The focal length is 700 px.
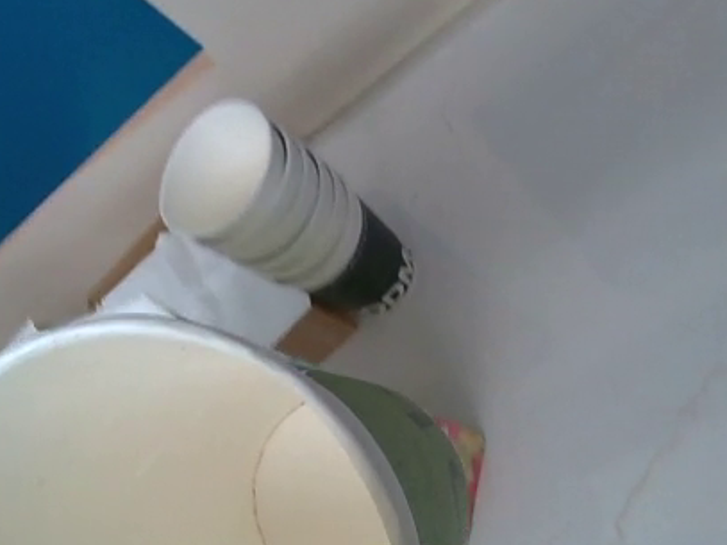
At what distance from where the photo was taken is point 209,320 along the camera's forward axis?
0.60 m

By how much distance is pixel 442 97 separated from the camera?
0.60m

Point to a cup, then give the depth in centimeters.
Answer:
(102, 513), 13.8 centimeters

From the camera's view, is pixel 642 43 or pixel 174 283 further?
pixel 174 283

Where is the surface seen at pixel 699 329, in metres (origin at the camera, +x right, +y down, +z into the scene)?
(0.203, 0.034, 0.412)

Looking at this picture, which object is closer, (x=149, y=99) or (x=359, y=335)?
(x=359, y=335)

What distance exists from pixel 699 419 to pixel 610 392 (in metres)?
0.06

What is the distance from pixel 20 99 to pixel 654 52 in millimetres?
485

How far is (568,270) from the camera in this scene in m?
0.48

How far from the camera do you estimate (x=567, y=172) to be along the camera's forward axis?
0.51 m

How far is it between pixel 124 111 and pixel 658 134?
43.0 cm

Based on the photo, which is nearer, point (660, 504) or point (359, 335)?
point (660, 504)

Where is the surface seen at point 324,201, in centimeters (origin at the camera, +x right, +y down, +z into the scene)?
(-2.4, -4.3, 44.0)

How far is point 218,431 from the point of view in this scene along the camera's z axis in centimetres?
15.9

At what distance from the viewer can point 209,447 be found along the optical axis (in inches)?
6.28

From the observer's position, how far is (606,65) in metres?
0.52

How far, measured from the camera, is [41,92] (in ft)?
1.91

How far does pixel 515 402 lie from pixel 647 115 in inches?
8.63
